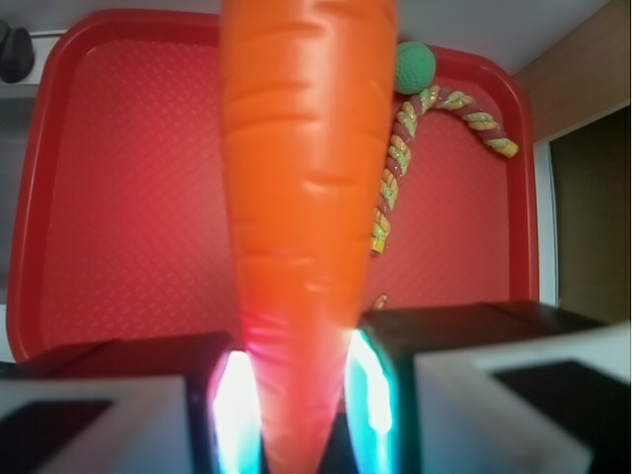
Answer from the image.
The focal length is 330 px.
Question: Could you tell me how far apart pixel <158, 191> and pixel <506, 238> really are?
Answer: Around 0.300 m.

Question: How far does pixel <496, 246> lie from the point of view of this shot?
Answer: That's 0.281 m.

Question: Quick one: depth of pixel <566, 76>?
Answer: 0.236 m from the camera.

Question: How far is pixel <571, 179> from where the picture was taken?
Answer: Maybe 0.284 m.

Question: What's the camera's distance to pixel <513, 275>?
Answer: Approximately 0.278 m.

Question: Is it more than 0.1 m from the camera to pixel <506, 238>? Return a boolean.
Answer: True

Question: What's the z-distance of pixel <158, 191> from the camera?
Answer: That's 0.256 m.

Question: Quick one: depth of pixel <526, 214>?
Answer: Close to 0.272 m.

